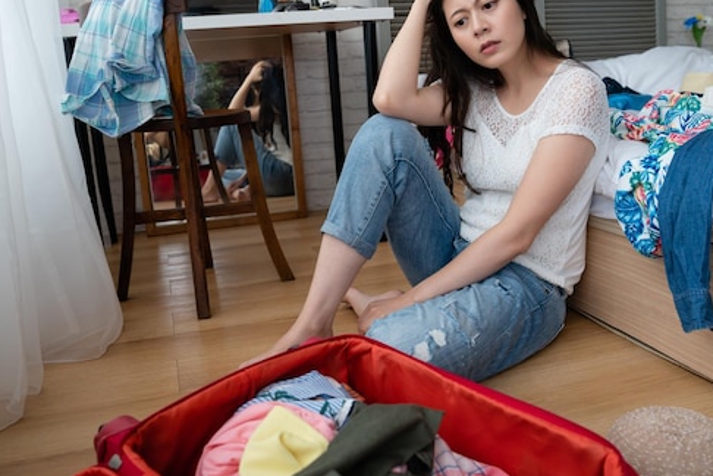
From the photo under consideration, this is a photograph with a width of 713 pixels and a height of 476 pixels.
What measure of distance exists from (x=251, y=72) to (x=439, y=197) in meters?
1.66

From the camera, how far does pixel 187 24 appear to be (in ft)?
6.27

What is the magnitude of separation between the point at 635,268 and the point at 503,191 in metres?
0.29

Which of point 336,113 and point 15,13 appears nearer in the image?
point 15,13

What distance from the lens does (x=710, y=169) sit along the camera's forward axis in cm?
100

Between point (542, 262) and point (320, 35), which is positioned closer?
point (542, 262)

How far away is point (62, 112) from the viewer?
1.47m

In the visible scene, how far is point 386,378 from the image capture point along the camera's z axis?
33.2 inches

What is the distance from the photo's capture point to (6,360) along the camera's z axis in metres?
1.09

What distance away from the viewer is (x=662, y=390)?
3.67 feet

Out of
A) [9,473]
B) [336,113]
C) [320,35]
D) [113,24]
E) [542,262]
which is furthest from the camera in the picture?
[320,35]

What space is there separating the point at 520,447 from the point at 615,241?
0.71m

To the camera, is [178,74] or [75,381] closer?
[75,381]

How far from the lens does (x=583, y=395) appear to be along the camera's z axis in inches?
43.8

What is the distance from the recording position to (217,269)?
6.64 ft

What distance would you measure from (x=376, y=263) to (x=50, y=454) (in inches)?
44.8

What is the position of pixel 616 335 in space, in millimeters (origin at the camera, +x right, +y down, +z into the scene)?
(522, 195, 1352)

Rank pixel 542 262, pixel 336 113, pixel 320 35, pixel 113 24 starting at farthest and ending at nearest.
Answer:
pixel 320 35, pixel 336 113, pixel 113 24, pixel 542 262

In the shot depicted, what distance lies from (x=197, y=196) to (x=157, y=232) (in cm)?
104

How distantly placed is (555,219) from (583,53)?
2205 mm

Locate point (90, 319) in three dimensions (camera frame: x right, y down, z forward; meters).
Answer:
(-0.58, 0.18, 1.43)

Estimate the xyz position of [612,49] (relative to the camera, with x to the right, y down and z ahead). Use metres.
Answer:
(1.19, -0.88, 3.10)

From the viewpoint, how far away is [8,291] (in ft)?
3.57
